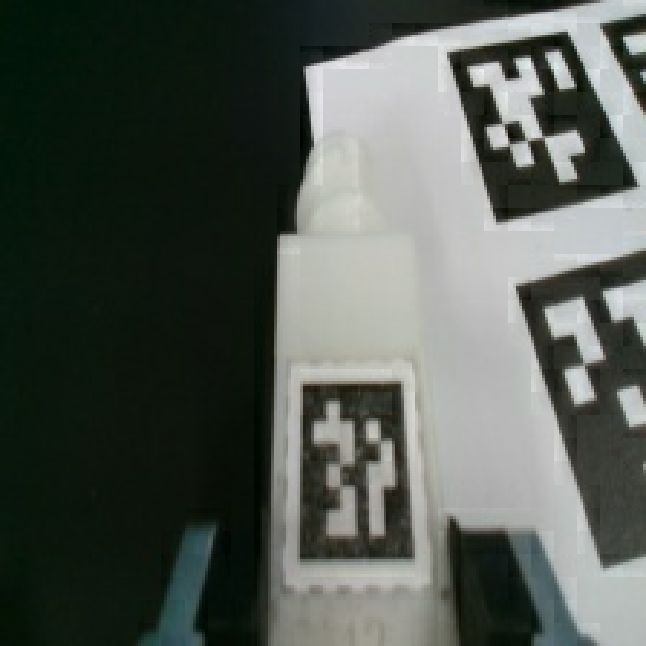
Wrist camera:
The marker board at pixel (534, 174) is how far from the camera, in cm? Answer: Approx. 14.7 cm.
How far apart are the spot at (96, 108) and the marker board at pixel (534, 174) in real space, point to point, in cm? Answer: Approx. 15.1 cm.
Estimate depth: the spot at (174, 408). (in cm) Answer: Approx. 12.1 cm.
Depth-wise, which is further back, the spot at (209, 275) or the spot at (96, 108)? Answer: The spot at (96, 108).
Which one is more distant from the lens: the spot at (237, 139) or the spot at (70, 402)? Answer: The spot at (237, 139).
What depth would a depth sensor at the camera report for the spot at (139, 324), in cm? Answer: Approx. 13.0 cm.
Guess how far the spot at (87, 249) is from the lens. (in cm) Answer: Approx. 14.0 cm.
